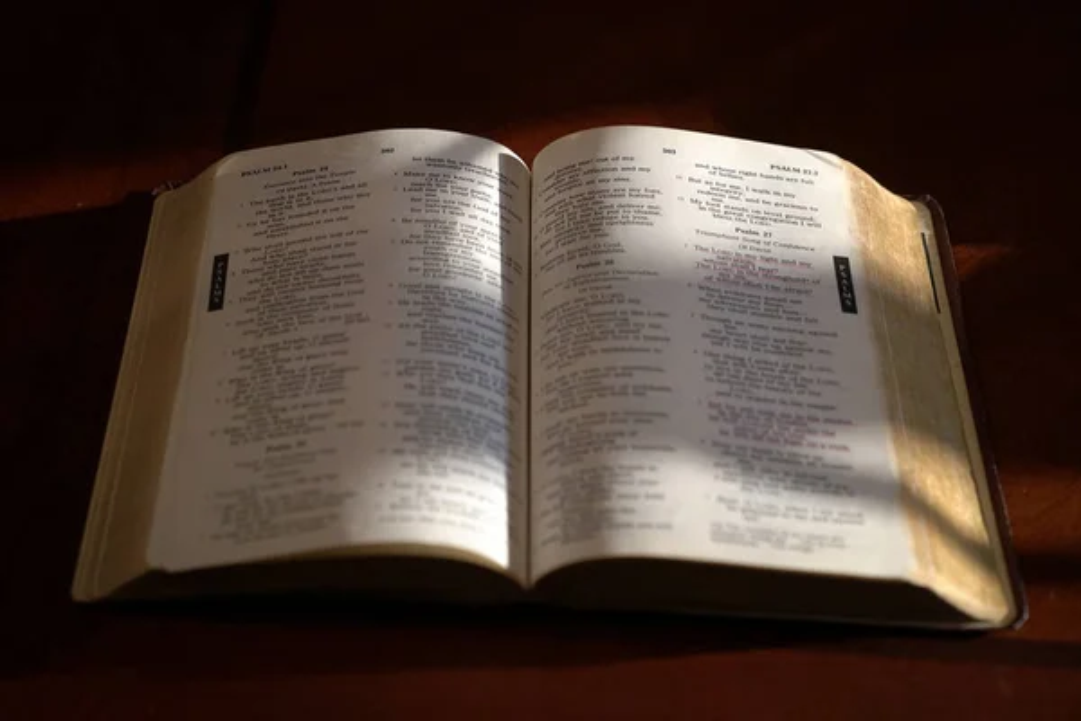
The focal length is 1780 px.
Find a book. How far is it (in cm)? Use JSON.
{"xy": [548, 386], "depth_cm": 58.7}
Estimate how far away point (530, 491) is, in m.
0.575
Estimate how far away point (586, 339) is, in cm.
58.8
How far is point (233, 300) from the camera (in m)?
0.605
